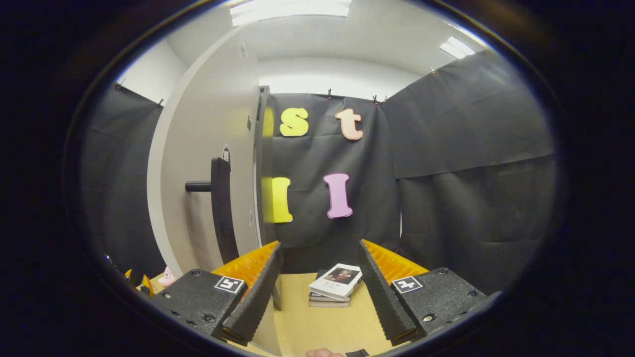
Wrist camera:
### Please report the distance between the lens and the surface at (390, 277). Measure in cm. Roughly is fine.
8 cm

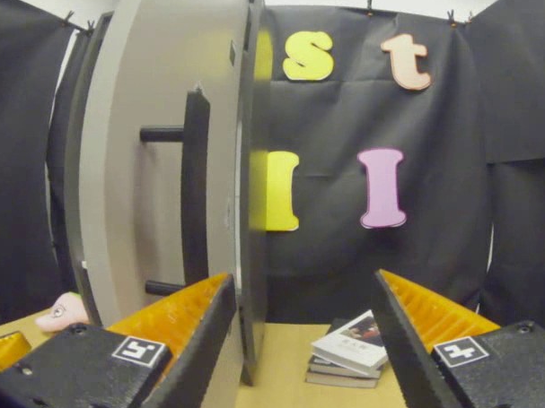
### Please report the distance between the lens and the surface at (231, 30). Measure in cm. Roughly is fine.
34 cm

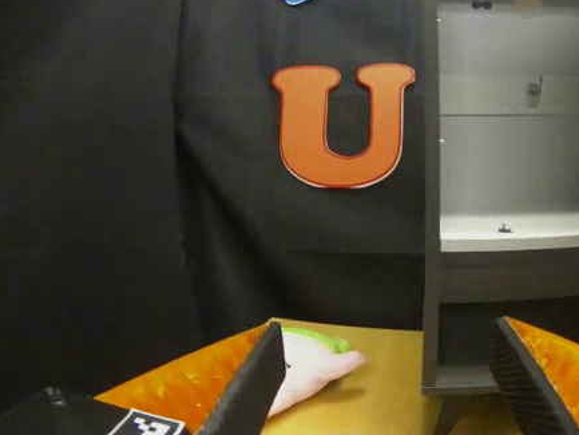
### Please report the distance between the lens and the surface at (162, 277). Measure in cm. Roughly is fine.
95 cm

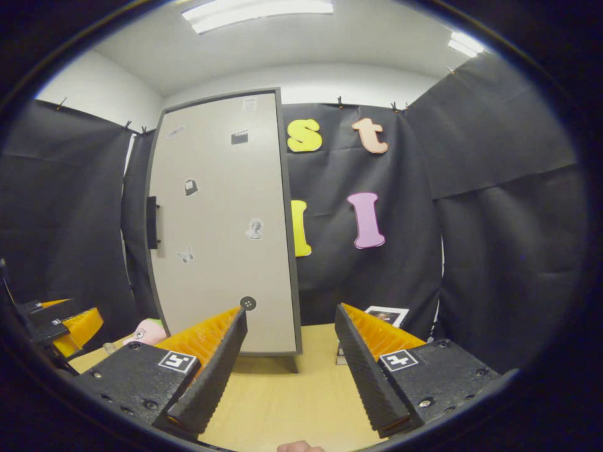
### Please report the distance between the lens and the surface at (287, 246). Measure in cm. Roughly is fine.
42 cm

